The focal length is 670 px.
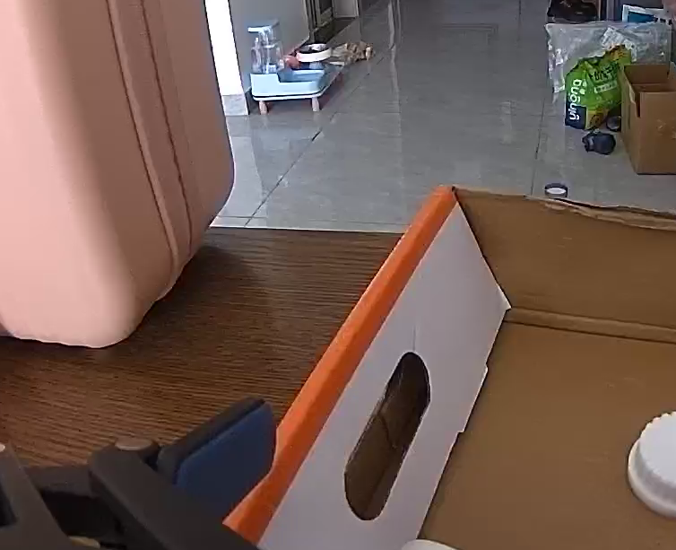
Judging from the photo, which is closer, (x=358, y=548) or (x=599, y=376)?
(x=358, y=548)

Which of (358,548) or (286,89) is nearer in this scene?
(358,548)

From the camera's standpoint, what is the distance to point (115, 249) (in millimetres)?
288

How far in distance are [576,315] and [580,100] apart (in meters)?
2.045

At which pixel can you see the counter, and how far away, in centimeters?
[148,396], 30.6 centimeters

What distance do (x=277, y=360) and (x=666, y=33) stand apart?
2.293 m

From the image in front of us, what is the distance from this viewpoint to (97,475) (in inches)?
3.49

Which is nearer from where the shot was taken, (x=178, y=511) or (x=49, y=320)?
(x=178, y=511)

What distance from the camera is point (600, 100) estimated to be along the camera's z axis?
2.096 meters

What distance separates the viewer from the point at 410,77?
2.837 meters

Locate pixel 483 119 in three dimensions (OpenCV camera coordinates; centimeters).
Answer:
(52.9, -57.5, 239.3)

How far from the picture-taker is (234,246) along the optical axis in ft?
1.316

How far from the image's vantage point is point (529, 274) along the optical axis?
290 millimetres

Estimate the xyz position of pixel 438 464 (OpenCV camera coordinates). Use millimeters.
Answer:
(35, 69, 237)

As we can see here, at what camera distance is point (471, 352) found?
0.888ft

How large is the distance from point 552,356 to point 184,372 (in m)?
0.172

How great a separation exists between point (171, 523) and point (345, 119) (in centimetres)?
253.7

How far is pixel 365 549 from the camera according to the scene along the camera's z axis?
0.638 feet
